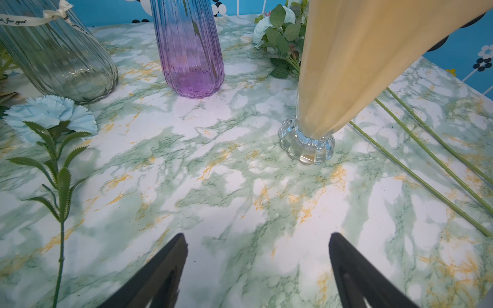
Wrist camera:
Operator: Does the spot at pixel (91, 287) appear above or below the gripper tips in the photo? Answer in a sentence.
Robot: The spot at pixel (91, 287) appears below the gripper tips in the photo.
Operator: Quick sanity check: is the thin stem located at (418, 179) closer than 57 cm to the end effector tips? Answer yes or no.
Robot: yes
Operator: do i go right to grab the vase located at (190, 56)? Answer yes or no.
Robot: no
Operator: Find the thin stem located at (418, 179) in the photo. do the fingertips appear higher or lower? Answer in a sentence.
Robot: The fingertips are lower in the photo.
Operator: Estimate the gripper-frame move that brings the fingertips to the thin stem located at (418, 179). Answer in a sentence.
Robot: In the gripper's own frame, the offset from the fingertips to the thin stem located at (418, 179) is 25.4 cm to the right, 7.8 cm down and 15.4 cm forward.
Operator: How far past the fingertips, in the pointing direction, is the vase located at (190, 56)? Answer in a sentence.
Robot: Measured along the approach axis, the fingertips are short of the vase located at (190, 56) by 23.7 cm.
